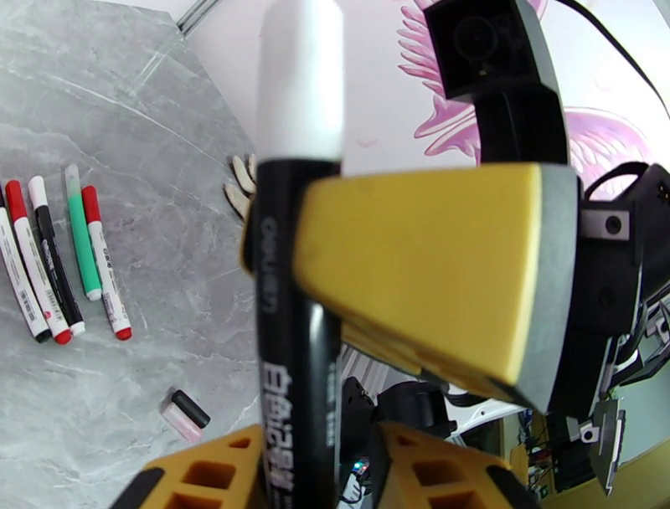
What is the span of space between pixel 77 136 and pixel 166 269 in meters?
0.181

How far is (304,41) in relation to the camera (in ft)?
0.153

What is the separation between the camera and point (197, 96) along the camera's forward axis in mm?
493

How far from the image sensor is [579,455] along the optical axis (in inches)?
57.25

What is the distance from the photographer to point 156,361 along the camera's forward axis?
27.3 cm

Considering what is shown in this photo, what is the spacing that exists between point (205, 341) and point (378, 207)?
322 mm

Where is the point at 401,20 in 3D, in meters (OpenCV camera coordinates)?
(0.129, -0.423, 0.486)

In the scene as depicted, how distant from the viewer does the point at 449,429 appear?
0.312 meters

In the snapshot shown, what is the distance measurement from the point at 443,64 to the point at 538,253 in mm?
101

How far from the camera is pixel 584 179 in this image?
472mm

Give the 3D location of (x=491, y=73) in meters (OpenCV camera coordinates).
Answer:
(0.057, -0.066, 0.098)

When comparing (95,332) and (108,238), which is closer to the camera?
(95,332)

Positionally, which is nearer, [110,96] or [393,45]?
[110,96]

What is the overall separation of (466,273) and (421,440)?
5.4cm

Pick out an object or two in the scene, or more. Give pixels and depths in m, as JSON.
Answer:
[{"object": "held pen", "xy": [297, 335], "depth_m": 0.052}, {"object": "table", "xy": [150, 110], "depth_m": 0.391}]

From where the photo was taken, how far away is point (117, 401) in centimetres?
22.4

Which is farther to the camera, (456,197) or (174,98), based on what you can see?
(174,98)

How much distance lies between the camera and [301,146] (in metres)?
0.049
